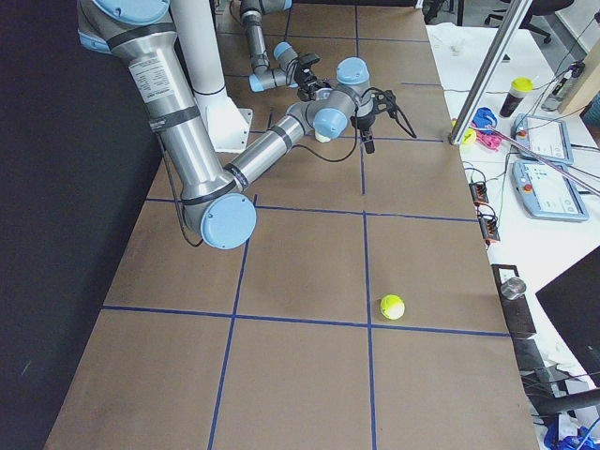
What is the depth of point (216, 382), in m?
0.916
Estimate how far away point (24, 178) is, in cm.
79.9
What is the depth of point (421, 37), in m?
1.953
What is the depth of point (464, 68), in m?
1.943
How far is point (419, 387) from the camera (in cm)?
91.2
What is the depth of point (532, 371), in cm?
102.5
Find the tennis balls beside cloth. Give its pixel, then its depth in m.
(469, 137), 1.551 m
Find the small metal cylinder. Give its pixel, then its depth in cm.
(512, 289), 107.7 cm
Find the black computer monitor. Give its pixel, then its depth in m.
(572, 300), 0.884 m
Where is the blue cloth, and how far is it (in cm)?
(485, 117), 167.7 cm
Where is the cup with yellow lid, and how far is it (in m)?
(519, 86), 1.560 m
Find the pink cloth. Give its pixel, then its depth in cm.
(493, 142), 157.2 cm
